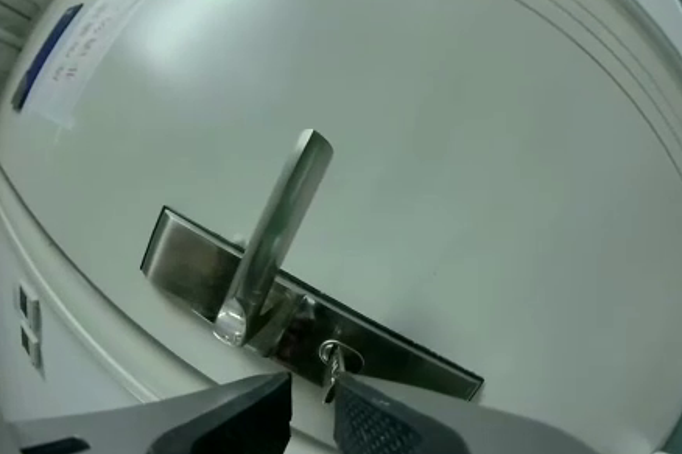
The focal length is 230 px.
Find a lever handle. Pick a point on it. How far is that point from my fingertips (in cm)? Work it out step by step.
Where the fingertips would meet: pixel (300, 370), depth ~ 10.7 cm
Lever handle: pixel (285, 215), depth ~ 11.7 cm
Ahead = object depth - fingertip depth = 11.7 - 10.7 = 1.0 cm
Right of the fingertips ~ -0.8 cm
Down from the fingertips ~ -7.5 cm
Total distance = sqrt(ahead**2 + right**2 + down**2) = sqrt(1.0**2 + (-0.8)**2 + (-7.5)**2) = 7.6 cm
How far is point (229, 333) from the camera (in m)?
0.127
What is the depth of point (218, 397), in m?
0.072
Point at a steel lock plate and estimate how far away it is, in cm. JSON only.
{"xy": [416, 356], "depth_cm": 16.8}
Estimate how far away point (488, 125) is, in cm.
16.0
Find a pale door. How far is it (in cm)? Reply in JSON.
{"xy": [472, 90], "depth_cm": 16.0}
